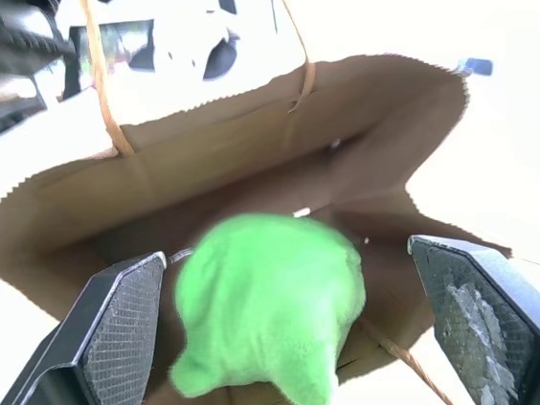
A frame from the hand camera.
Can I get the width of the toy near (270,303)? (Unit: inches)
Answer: about 3.1 inches
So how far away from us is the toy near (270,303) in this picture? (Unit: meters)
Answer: about 0.150 meters
